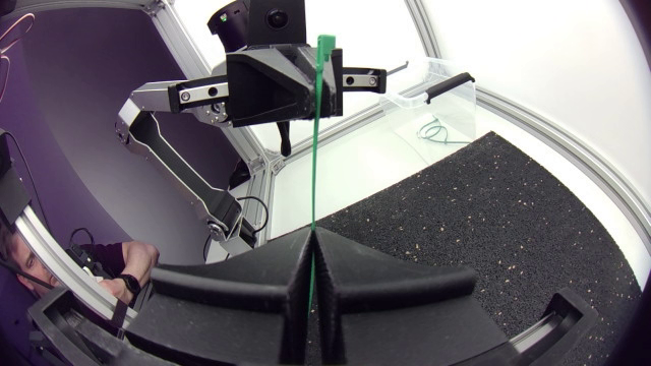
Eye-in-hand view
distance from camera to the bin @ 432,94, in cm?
34.5

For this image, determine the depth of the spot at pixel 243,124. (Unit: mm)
139

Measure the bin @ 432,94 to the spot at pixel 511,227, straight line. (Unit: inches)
10.1

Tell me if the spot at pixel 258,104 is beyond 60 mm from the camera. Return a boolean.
true

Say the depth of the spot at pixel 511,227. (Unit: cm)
25.1

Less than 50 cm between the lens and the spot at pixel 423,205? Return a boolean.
true

